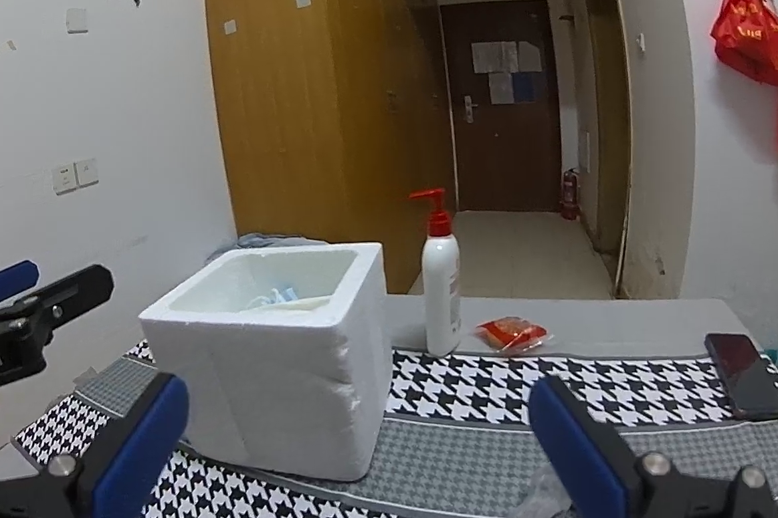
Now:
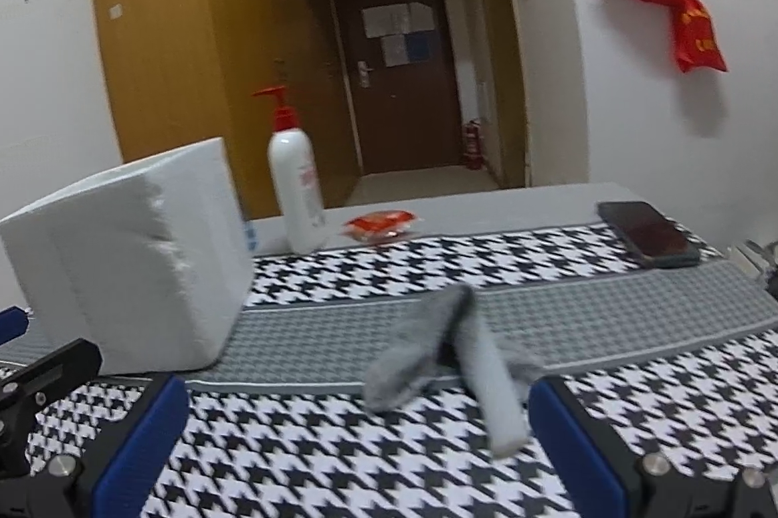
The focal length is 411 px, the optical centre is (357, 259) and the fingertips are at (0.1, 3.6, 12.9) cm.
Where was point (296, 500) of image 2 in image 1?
out of view
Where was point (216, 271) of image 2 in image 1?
[373, 391]
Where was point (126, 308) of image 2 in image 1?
[287, 428]
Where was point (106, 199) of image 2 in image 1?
[286, 340]
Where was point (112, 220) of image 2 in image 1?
[291, 360]
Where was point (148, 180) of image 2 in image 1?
[338, 332]
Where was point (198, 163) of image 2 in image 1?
[367, 292]
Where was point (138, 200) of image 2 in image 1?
[324, 349]
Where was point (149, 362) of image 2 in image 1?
[296, 467]
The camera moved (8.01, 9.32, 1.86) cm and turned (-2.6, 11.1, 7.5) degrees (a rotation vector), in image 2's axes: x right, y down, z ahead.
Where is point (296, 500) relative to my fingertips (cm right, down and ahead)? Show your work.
Match in image 1: out of view, so can't triangulate
Depth by eye ≈ 18.7 cm
Right of the camera ≈ -3.2 cm
Down from the camera ≈ 12.6 cm
From the fingertips = (right, down, depth) - fingertips = (-3.2, 12.6, 18.7) - (0.1, 3.6, 12.9) = (-3.3, 9.0, 5.8) cm
Between the fingers? no
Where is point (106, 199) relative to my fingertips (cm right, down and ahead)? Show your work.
Match in image 1: (286, 340)
Lens distortion: too large to triangulate
Depth by eye ≈ 24.4 cm
Right of the camera ≈ -17.4 cm
Down from the camera ≈ -4.2 cm
From the fingertips = (right, down, depth) - fingertips = (-17.4, -4.2, 24.4) - (0.1, 3.6, 12.9) = (-17.5, -7.8, 11.5) cm
Between the fingers? no
